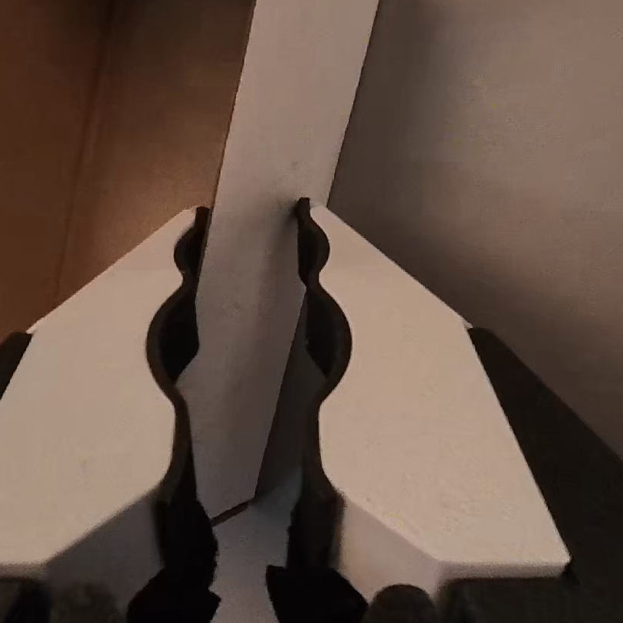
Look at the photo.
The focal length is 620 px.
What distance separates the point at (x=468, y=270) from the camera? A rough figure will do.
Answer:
It's 15 cm away.
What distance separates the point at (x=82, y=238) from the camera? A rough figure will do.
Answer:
It's 22 cm away.
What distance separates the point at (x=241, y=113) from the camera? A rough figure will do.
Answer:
It's 12 cm away.
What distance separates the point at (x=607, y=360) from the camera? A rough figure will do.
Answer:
It's 13 cm away.
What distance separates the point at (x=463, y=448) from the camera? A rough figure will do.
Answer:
It's 8 cm away.
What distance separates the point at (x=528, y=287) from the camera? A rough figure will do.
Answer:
It's 14 cm away.
